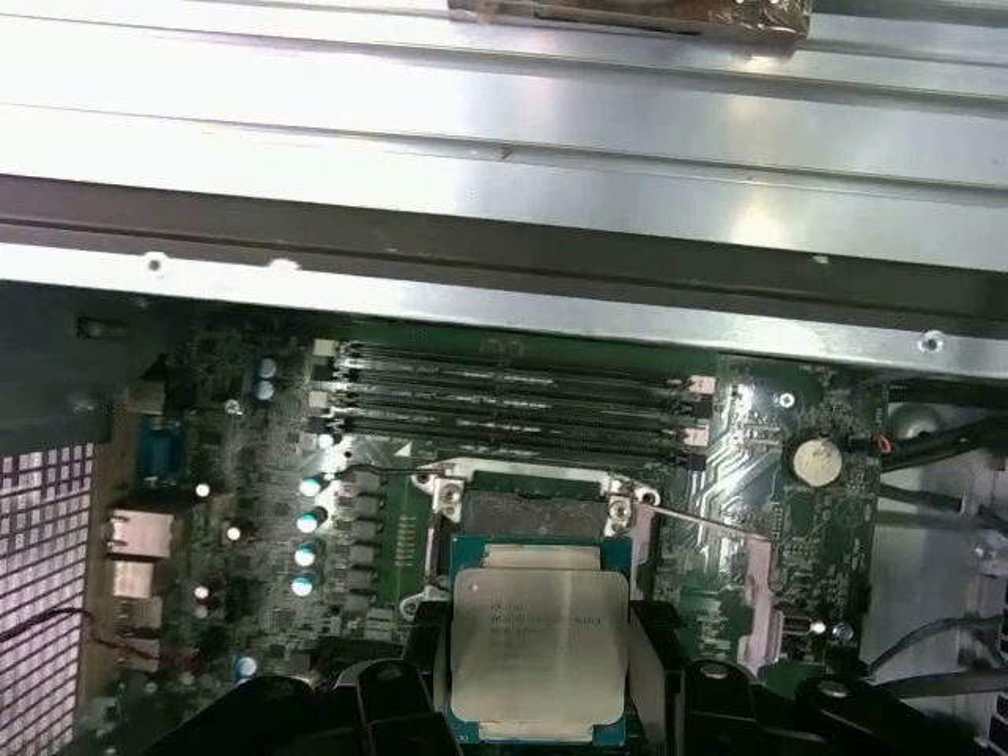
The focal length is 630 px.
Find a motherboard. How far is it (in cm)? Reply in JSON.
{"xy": [334, 452], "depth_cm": 26.3}
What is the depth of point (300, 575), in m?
0.263
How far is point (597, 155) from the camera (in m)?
0.286
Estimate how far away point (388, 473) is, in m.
0.261
